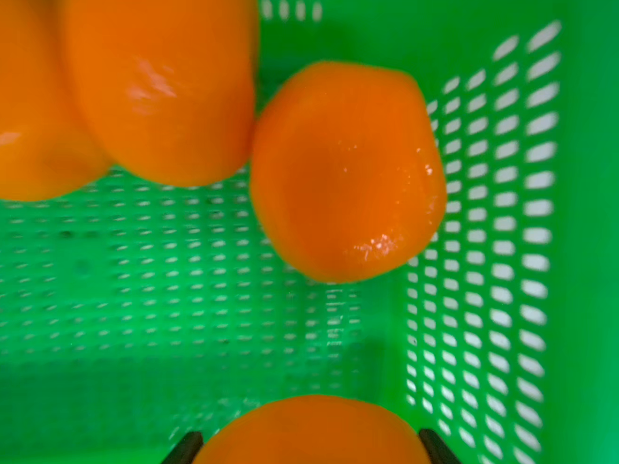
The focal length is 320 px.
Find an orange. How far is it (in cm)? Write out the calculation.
Position in the image: (349, 191)
Edges: (250, 194), (436, 146)
Span in the image = √((436 − 250)² + (194 − 146)²) = 192 px
Physical span ≈ 6.1 cm
Distance = focal length × physical span / span in the image = 320 × 6.1 / 192 = 10.2 cm
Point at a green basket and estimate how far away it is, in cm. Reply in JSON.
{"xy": [111, 318], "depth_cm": 15.8}
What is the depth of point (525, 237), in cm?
10.2
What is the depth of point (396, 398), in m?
0.17
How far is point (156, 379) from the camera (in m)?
0.16
